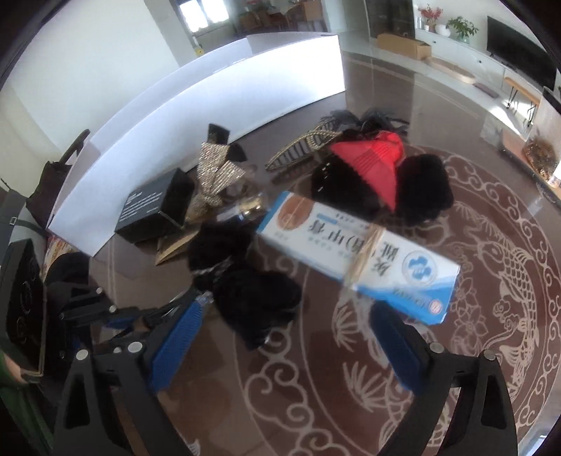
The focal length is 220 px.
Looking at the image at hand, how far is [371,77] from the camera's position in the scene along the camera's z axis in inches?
10.71

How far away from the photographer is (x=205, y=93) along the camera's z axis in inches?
7.15

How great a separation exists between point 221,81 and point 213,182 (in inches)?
5.18

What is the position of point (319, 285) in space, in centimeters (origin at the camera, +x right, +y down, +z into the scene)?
(2.4, 3.0, 14.3)

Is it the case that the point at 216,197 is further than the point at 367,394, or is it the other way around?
the point at 216,197

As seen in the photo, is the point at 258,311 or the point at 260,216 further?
the point at 260,216

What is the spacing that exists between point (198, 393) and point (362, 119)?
276 millimetres

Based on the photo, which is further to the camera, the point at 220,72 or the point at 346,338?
the point at 220,72

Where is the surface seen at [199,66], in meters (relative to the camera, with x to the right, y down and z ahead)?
(-0.189, -0.389, 0.335)

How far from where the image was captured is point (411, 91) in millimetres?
234

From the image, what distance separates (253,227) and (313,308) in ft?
0.25

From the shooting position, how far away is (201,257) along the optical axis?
0.490 ft

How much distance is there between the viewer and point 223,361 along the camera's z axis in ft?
0.43

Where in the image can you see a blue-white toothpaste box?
(357, 259)

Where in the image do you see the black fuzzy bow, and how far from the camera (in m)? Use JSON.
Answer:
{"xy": [245, 280], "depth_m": 0.133}

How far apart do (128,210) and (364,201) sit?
236 millimetres

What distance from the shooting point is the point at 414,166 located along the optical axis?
0.12 metres

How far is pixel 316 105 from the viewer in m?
0.25

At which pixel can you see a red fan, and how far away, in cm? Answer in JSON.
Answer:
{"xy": [371, 165], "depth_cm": 11.7}

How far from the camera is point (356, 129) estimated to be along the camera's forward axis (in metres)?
0.17

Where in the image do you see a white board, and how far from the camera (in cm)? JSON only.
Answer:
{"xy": [196, 115], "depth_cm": 19.6}
